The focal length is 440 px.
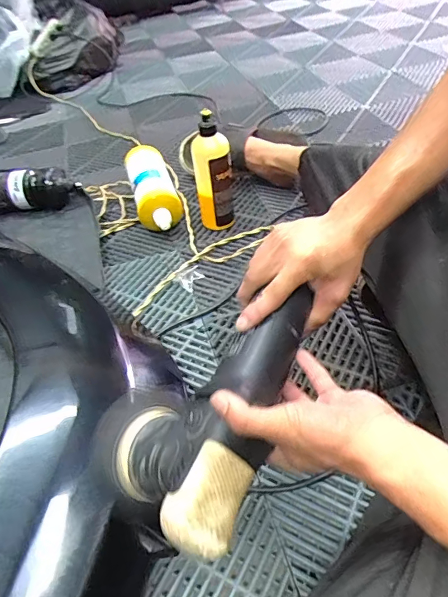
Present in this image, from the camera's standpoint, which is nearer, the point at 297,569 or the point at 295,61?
the point at 297,569

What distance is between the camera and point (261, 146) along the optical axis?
0.83 meters

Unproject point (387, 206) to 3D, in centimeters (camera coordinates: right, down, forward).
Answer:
(15.8, -8.9, 42.0)

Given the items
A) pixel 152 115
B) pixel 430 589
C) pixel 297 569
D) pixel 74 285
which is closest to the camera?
pixel 430 589

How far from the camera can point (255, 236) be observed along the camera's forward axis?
79.5 cm

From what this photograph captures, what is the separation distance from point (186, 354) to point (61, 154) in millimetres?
818

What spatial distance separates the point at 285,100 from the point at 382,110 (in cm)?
26.3

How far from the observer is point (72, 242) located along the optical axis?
0.82 meters

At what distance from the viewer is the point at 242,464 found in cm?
34.2

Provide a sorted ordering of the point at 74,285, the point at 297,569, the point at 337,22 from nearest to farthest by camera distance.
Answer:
the point at 297,569 < the point at 74,285 < the point at 337,22

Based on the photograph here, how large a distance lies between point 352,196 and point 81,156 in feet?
2.85

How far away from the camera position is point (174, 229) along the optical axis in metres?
0.83

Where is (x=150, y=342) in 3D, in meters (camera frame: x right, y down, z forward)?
(-0.108, 0.065, 0.642)

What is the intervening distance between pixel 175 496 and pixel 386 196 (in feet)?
1.07

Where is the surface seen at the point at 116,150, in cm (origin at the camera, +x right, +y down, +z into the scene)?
(-27.0, -37.2, 109.2)

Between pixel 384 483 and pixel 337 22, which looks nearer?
pixel 384 483

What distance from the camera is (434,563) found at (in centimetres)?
28.9

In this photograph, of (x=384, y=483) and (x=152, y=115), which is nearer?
(x=384, y=483)

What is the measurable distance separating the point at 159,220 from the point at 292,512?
1.720 ft

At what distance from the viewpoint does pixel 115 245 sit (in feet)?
2.70

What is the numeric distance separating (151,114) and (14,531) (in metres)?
1.12

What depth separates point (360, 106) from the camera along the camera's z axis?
1.14 meters

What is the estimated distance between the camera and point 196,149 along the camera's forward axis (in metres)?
0.71
